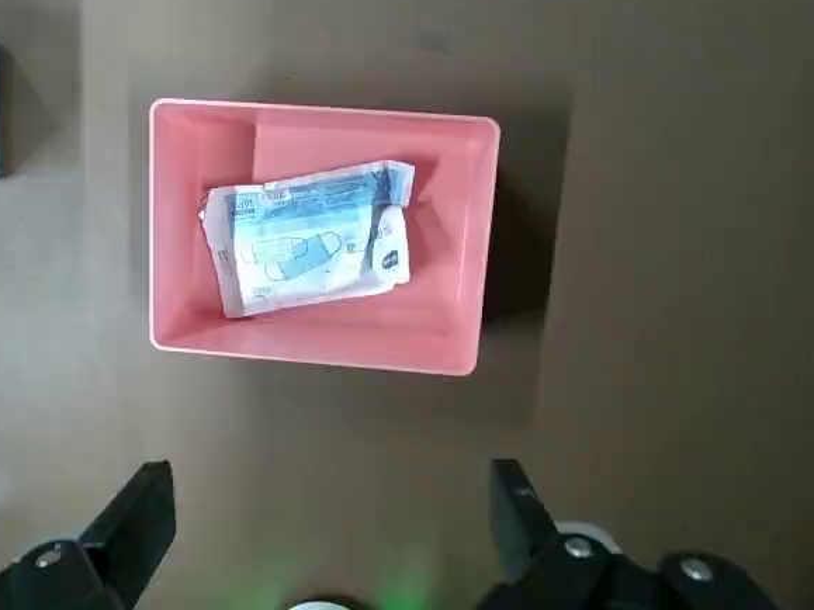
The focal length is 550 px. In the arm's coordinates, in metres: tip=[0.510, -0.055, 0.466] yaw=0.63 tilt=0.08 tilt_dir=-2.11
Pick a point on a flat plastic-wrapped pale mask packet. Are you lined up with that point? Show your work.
Flat plastic-wrapped pale mask packet: at (308, 257)
Where the gripper would land: (388, 268)
Error right in the image ≈ -0.086 m
Error up in the image ≈ 0.009 m
Image right, in the arm's axes = (cos(yaw), sin(yaw)) = (cos(0.63), sin(0.63)) = (0.808, 0.589)
Image up, in the arm's axes = (-sin(yaw), cos(yaw)) = (-0.589, 0.808)
Move = error right × image right + error up × image up = -0.086 × (0.808, 0.589) + 0.009 × (-0.589, 0.808) = (-0.075, -0.043) m
Goal = tip + move = (0.510, -0.055) + (-0.075, -0.043) = (0.435, -0.098) m
Distance to move = √((-0.075)² + (-0.043)²) = 0.086 m
Lined up (within 0.02 m)? 0.086 ≥ 0.02, so no
